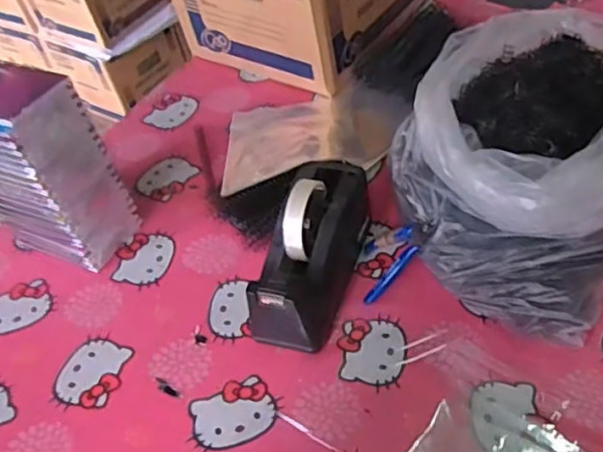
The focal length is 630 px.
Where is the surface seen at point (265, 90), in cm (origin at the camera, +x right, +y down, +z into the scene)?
(-5.1, -21.5, 105.0)

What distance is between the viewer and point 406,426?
597 mm

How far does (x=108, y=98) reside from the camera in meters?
2.433

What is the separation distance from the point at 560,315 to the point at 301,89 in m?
0.589

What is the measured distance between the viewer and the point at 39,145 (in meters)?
0.692

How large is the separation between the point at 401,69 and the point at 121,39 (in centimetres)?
160.0

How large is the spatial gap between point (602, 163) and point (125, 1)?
2.011 m

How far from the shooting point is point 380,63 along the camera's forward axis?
3.140 feet

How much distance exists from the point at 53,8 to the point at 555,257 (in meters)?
2.192

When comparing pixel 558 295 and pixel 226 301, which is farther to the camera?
pixel 226 301

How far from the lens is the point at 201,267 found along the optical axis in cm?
80.3

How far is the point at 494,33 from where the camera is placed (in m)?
0.680

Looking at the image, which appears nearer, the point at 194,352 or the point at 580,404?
the point at 580,404

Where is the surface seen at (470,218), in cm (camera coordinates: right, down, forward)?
(17.3, -0.8, 62.7)

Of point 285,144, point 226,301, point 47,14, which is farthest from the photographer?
point 47,14

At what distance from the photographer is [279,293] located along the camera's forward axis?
0.631 meters

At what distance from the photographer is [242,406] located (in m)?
0.653

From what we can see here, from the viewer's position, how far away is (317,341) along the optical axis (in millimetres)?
679

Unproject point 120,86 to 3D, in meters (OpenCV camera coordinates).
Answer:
(-0.625, -0.486, 2.404)

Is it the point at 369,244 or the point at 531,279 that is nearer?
the point at 531,279

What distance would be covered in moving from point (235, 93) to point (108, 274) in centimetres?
38.1

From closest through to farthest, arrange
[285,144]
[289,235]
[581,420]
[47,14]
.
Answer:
[581,420], [289,235], [285,144], [47,14]

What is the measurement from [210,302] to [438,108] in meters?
0.349
